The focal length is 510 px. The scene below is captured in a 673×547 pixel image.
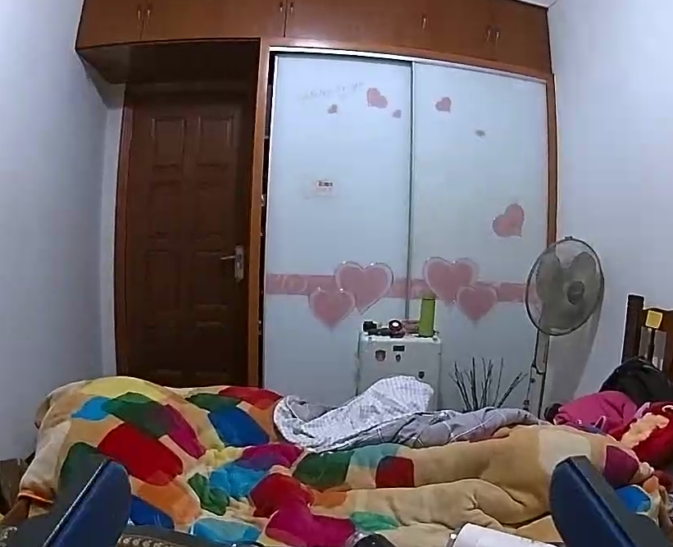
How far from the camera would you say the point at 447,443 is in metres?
1.062

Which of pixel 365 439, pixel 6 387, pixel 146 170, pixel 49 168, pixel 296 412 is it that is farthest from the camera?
pixel 146 170

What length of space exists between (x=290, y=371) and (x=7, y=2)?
214.1 cm

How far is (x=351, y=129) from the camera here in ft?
7.976

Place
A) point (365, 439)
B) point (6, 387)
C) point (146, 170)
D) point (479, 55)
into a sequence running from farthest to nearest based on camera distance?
point (146, 170)
point (479, 55)
point (6, 387)
point (365, 439)

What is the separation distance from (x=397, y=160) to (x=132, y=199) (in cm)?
161.9

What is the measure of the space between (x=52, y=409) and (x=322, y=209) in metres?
1.630

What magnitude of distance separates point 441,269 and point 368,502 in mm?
1702

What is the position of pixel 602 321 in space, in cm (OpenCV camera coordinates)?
(119.8, 19.7, 204.0)

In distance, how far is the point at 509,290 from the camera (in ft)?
8.229

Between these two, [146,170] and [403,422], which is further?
[146,170]

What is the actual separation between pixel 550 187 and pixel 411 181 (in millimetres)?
775

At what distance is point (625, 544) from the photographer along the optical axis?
7.9cm

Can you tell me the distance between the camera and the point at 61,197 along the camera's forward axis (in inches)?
89.93

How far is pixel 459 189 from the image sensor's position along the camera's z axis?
8.129ft

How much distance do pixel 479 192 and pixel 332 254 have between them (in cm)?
81.4

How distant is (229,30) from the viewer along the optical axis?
2.307 meters

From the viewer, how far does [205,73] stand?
2.789 meters

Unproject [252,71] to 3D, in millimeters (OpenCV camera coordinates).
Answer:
(-482, -1178, 2747)

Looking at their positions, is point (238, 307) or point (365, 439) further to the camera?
point (238, 307)

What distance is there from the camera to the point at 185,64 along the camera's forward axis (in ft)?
8.607

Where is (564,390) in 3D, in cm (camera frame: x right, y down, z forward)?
(114.9, 57.2, 230.8)

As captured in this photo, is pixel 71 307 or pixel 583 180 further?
pixel 71 307
